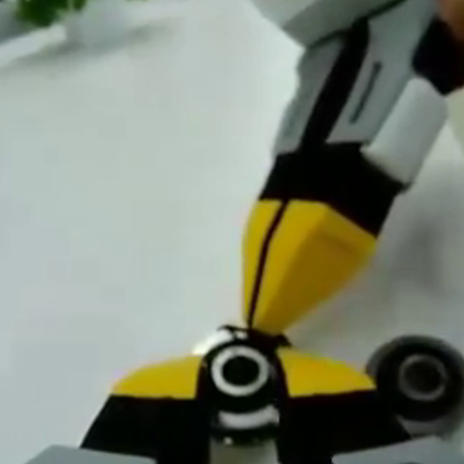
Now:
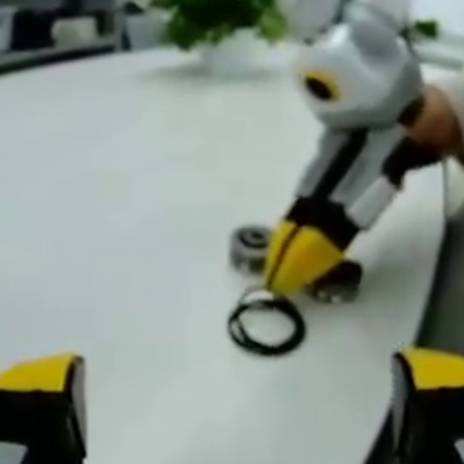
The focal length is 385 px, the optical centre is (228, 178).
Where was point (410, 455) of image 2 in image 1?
on the gripper
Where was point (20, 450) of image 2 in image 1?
on the gripper
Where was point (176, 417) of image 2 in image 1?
out of view
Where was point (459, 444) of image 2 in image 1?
on the gripper
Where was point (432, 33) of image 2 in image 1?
out of view
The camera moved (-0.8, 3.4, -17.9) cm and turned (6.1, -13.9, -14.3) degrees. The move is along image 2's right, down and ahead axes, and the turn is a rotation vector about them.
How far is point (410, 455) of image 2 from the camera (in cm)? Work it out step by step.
Same point in image 1: it moves with the camera, so can't triangulate
Depth by eye ≈ 6.8 cm
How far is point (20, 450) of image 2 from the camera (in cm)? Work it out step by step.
Same point in image 1: it moves with the camera, so can't triangulate
Depth by eye ≈ 5.7 cm
